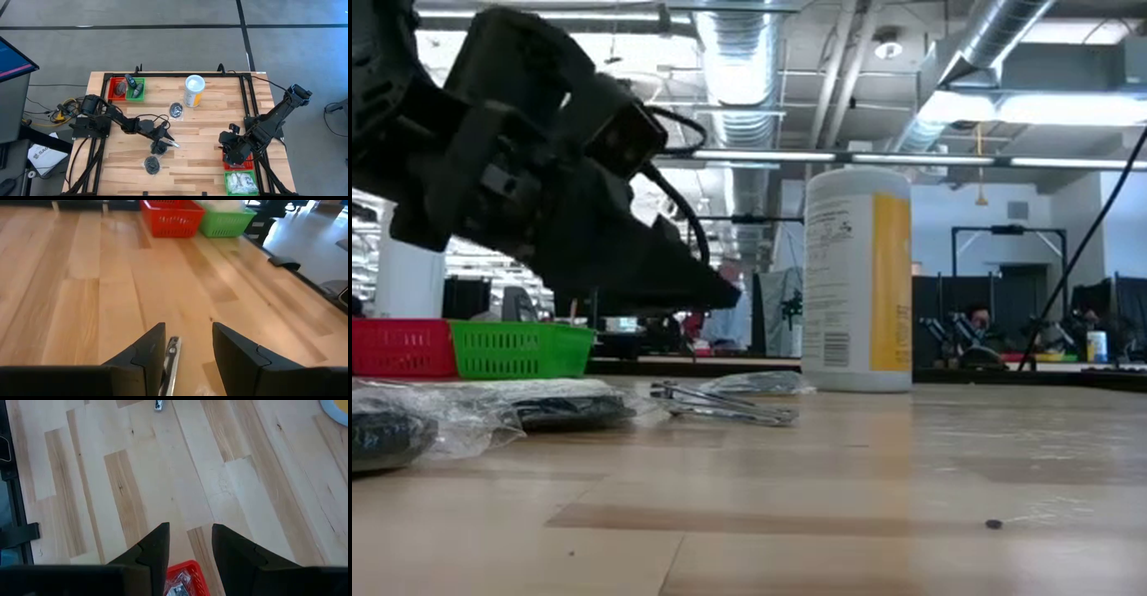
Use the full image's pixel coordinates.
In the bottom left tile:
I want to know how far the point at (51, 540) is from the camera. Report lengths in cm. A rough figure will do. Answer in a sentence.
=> In camera coordinates, the point at (51, 540) has a depth of 27 cm.
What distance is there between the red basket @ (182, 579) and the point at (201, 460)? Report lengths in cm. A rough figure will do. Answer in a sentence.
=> Taking depth into account, the red basket @ (182, 579) and the point at (201, 460) are 17 cm apart.
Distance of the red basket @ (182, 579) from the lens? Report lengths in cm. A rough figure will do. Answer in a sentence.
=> Along the camera's viewing axis, the red basket @ (182, 579) is 23 cm out.
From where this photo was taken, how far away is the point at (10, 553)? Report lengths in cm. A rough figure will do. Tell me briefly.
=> The camera depth at the point at (10, 553) is 27 cm.
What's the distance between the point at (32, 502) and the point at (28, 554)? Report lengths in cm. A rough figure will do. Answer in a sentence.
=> A string stretched from the point at (32, 502) to the point at (28, 554) would measure 8 cm.
